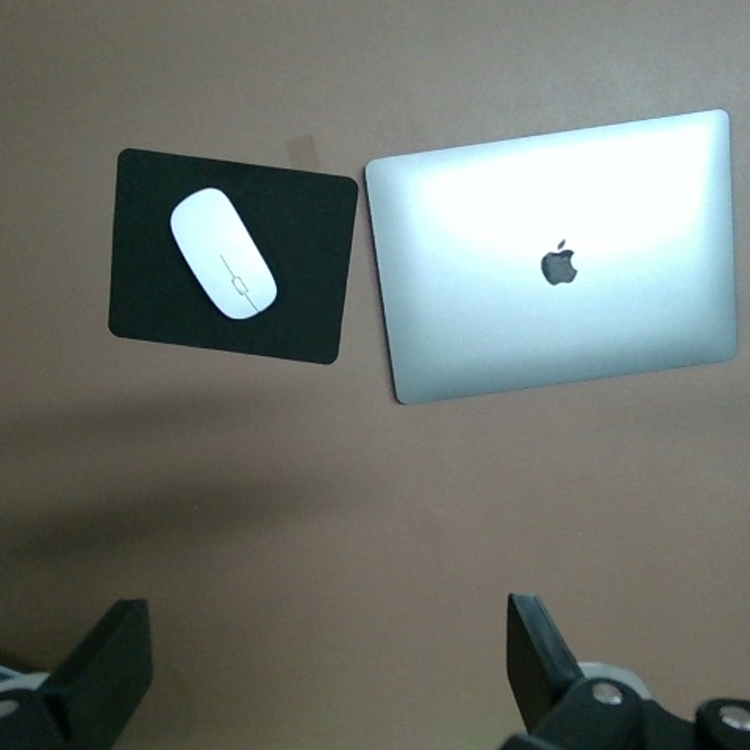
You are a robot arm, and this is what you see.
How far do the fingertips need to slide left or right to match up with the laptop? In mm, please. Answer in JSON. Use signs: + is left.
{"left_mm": -168}

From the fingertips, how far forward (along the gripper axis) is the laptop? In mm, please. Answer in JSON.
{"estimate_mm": 366}

